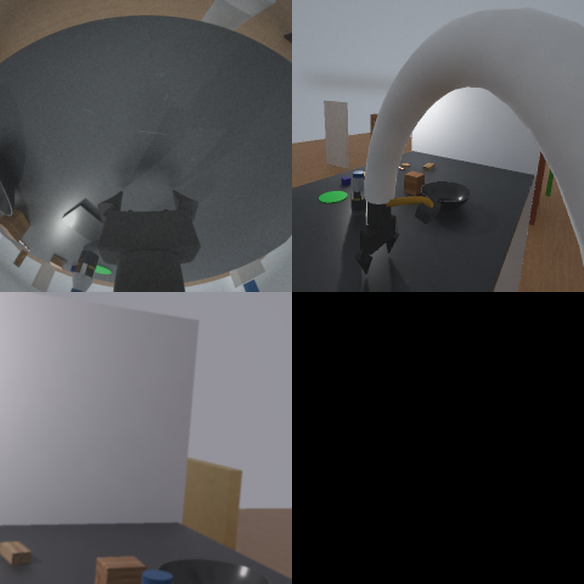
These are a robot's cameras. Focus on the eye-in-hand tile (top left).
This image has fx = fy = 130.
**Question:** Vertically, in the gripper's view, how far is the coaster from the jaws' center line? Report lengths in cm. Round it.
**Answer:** down by 34

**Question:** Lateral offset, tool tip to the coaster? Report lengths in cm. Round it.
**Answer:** left by 13

